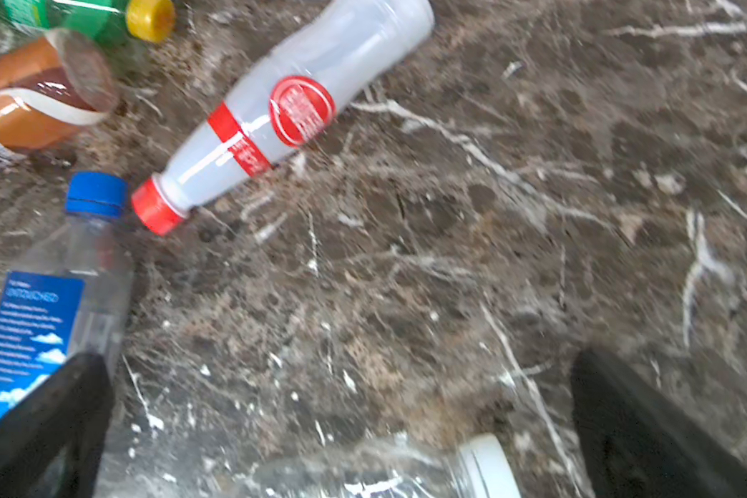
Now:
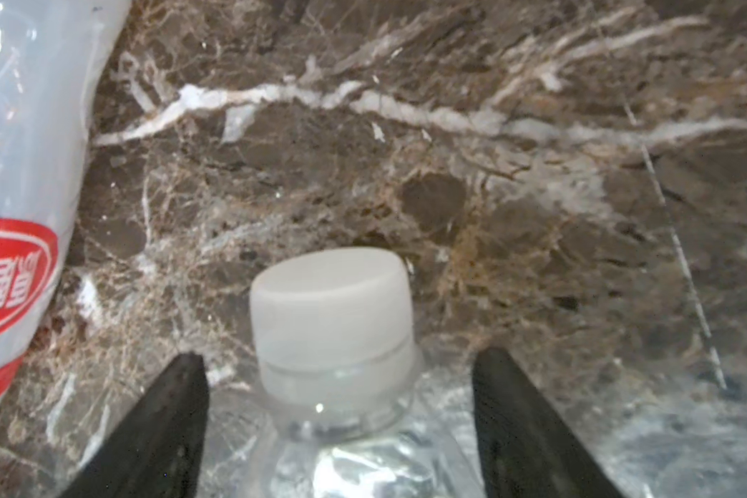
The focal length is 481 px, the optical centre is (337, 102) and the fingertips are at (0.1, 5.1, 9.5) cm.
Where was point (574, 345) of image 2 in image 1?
[514, 270]
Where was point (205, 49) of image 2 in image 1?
[407, 91]
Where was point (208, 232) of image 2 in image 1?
[376, 162]
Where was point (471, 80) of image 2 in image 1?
[512, 160]
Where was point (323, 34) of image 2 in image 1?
[461, 113]
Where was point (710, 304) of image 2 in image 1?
[567, 274]
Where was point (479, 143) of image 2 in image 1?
[507, 183]
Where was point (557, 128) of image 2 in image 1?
[537, 191]
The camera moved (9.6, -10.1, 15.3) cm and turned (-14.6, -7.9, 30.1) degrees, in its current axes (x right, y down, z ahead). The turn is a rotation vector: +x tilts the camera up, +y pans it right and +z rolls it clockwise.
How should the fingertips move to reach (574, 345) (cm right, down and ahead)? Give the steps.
Same point in image 1: (514, 270)
Lens distortion: small
With the camera's turn undone = (514, 270) rotated by (14.6, 7.9, -30.1) degrees = (617, 22)
Parallax in y = 22 − 345 = -323 px
Pixels from centre = 22 − 102 = -80 px
Depth = (focal length × move down − pixels from centre × move ahead) ÷ parallax = (481 × (-10.1) − (-80) × 15.3) ÷ (-323) = (-4858.1 − (-1224)) ÷ (-323) = -3634.1 ÷ (-323) = 11.3 cm
Right of the camera ≈ 5.6 cm
Down from the camera ≈ 5.3 cm
Offset = (right, down, depth) − fingertips = (5.6, 5.3, 11.3) − (0.1, 5.1, 9.5) = (5.5, 0.2, 1.8) cm
Between the fingers? no
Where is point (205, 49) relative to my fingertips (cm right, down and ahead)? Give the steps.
Same point in image 1: (407, 91)
Lens distortion: small
With the camera's turn undone = (407, 91) rotated by (14.6, 7.9, -30.1) degrees = (429, -87)
Parallax in x = 429 − 205 = 224 px
Pixels from centre = 429 − 337 = 92 px
Depth = (focal length × move right − pixels from centre × move ahead) ÷ parallax = (481 × 9.6 − 92 × 15.3) ÷ 224 = (4617.6 − 1407.6) ÷ 224 = 3210 ÷ 224 = 14.3 cm
Right of the camera = (x − centre x) × depth ÷ focal length = (205 − 337) × 14.3 ÷ 481 = -3.9 cm
Down from the camera = (y − centre y) × depth ÷ focal length = (49 − 102) × 14.3 ÷ 481 = -1.6 cm
Offset = (right, down, depth) − fingertips = (-3.9, -1.6, 14.3) − (0.1, 5.1, 9.5) = (-4.0, -6.7, 4.8) cm
Between the fingers? no
